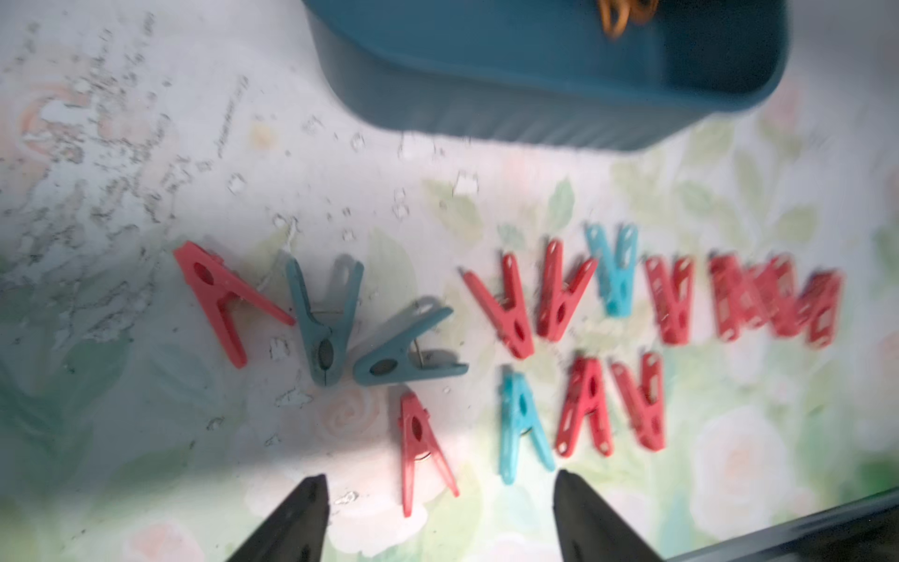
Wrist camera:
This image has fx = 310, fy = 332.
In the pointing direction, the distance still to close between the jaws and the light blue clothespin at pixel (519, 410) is 6.6cm.
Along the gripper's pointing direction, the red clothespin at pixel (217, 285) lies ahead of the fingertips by 6.5cm.
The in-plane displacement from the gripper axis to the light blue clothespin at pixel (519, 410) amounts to 4.4cm to the right and 4.1cm down.
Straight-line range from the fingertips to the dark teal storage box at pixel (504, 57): 21.4cm.
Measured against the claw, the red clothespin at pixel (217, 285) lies left.
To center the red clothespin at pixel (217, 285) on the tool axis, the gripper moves 9.9cm to the left and 3.0cm up.
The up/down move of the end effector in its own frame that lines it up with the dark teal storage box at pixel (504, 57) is 12.4cm up.
